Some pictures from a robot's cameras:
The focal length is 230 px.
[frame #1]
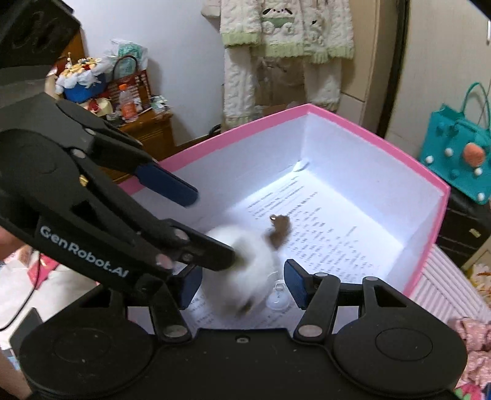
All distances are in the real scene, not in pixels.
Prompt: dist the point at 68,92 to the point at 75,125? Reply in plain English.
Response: Estimated: 992mm.

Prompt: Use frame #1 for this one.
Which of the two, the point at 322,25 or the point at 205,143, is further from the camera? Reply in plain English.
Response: The point at 322,25, it's more distant.

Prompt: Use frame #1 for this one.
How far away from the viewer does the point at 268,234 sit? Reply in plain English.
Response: About 272mm from the camera.

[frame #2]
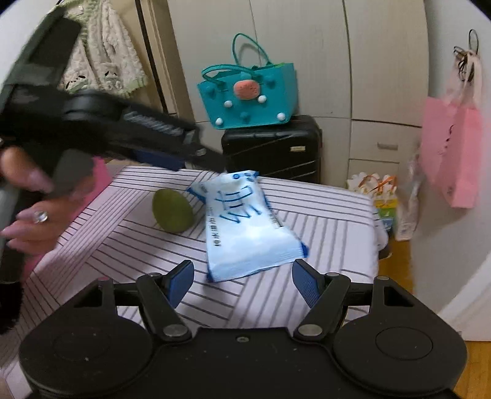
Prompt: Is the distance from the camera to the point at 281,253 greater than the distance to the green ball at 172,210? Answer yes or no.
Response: No

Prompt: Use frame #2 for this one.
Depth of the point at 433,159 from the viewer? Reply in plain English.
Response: Roughly 514mm.

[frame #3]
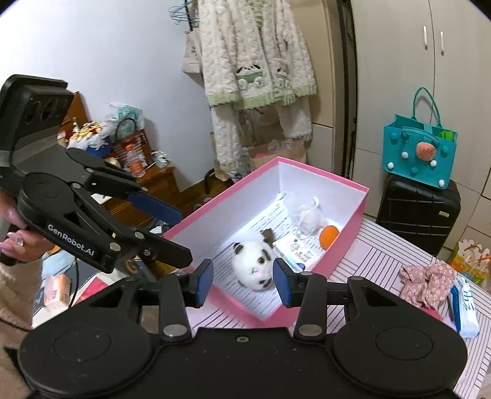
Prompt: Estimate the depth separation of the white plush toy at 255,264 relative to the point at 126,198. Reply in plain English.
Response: Approximately 126mm.

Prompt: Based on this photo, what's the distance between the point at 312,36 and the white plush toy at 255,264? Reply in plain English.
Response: It comes to 1163mm.

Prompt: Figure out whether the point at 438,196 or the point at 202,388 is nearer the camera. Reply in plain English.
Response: The point at 202,388 is nearer the lens.

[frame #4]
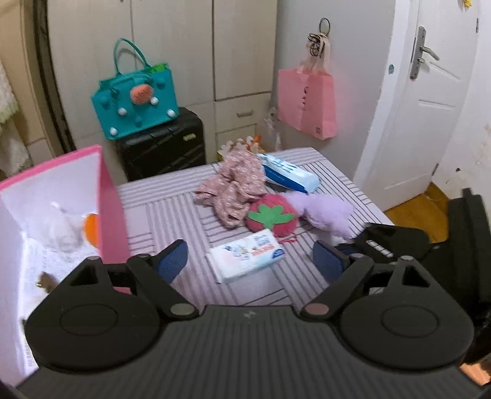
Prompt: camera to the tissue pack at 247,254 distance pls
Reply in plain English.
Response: Around 253mm.

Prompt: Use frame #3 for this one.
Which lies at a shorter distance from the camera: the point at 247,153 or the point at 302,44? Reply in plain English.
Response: The point at 302,44 is nearer the lens.

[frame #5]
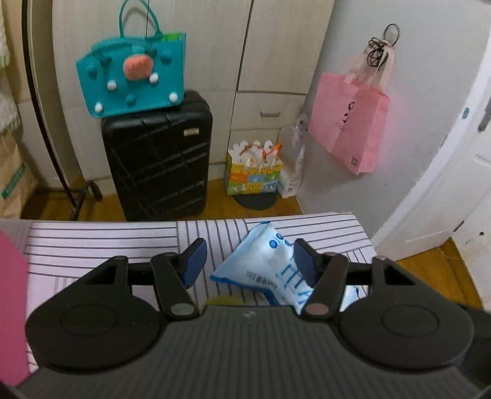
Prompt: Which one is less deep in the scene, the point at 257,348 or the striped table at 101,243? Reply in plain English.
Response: The point at 257,348 is closer.

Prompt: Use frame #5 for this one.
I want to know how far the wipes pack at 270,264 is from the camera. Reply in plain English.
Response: That's 176mm.

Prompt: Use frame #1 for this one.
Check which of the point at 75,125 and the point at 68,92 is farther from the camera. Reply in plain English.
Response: The point at 68,92.

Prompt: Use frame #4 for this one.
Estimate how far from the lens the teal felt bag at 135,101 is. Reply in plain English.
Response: About 667mm.

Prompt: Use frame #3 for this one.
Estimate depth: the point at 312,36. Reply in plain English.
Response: Around 864mm.

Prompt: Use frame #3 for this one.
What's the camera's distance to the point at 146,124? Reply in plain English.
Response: Approximately 1281mm.

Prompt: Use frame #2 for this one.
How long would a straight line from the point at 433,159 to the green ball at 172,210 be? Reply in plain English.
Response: Estimated: 750mm.

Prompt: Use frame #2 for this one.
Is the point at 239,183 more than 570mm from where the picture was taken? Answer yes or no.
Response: No

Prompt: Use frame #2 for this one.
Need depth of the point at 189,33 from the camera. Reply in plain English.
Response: Roughly 724mm.

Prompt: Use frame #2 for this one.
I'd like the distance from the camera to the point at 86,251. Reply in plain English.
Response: I'd say 227mm.

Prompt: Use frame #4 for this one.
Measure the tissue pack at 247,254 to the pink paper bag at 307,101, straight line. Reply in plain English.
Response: Around 816mm.

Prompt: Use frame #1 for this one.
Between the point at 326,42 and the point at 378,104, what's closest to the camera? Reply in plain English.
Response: The point at 326,42 sits closer.

